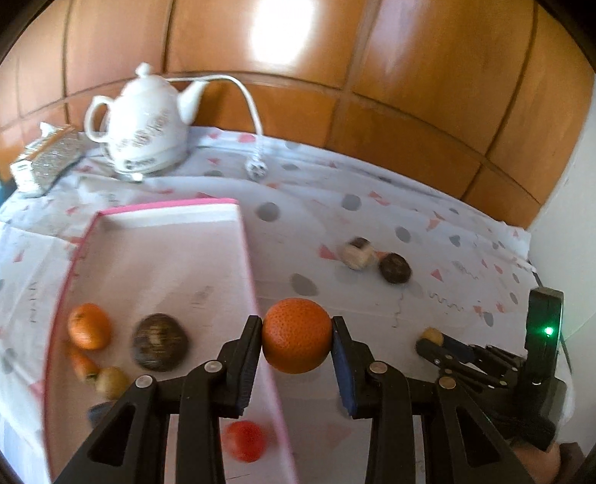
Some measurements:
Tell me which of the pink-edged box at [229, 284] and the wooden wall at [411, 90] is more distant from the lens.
the wooden wall
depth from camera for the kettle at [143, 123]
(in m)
0.262 m
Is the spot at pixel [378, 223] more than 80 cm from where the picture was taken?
no
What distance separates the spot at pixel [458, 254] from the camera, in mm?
362 mm
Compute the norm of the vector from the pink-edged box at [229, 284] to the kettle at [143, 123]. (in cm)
28.0 cm
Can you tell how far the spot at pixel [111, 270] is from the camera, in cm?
18.6 cm
